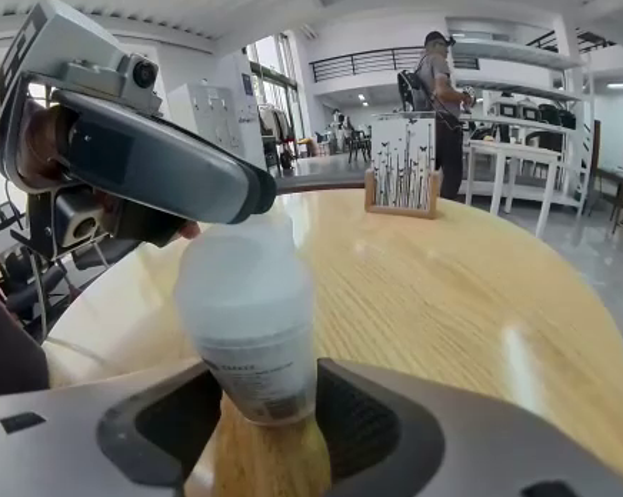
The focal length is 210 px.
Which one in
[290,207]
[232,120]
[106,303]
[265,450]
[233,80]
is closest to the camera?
[265,450]

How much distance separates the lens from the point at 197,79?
2565mm

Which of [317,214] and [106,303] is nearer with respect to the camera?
[106,303]

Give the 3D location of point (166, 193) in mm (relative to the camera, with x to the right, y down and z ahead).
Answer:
(-53, -21, 68)

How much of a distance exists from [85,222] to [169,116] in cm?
330.3

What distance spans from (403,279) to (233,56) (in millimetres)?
5075

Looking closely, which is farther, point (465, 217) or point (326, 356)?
point (465, 217)

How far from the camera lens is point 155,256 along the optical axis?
0.886 ft

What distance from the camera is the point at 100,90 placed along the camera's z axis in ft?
0.202

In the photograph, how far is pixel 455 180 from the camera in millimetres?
1781

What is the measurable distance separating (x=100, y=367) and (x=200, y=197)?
0.166 metres

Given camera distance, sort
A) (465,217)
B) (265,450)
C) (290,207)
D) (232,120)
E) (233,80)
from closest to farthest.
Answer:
(265,450), (465,217), (290,207), (232,120), (233,80)

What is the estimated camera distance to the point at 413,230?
26.7 centimetres

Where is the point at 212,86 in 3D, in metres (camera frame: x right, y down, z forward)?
(-1.269, -2.278, 2.355)

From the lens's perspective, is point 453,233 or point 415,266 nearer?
point 415,266

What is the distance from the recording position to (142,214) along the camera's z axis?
0.114 m

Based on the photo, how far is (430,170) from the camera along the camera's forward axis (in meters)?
0.281

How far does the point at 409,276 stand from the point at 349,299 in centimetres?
6.2

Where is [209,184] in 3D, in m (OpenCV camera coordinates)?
(-0.037, -0.024, 0.072)

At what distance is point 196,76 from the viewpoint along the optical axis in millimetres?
2526

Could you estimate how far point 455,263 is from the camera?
0.200 metres

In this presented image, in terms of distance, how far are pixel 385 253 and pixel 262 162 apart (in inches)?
152.71

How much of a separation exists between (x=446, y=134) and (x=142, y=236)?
2154 millimetres
